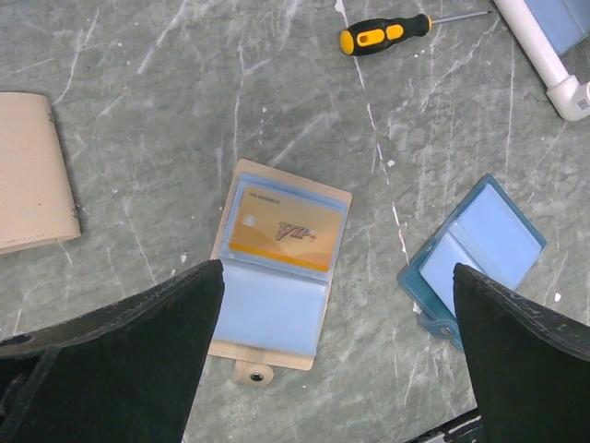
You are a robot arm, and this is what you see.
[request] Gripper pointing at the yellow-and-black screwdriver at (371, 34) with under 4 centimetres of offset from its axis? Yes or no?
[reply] no
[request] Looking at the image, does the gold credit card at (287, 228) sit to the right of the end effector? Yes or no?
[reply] no
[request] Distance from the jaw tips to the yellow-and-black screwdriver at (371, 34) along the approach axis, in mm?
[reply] Roughly 285 millimetres.
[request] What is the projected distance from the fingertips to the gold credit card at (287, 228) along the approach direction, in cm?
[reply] 12.9 centimetres or so.
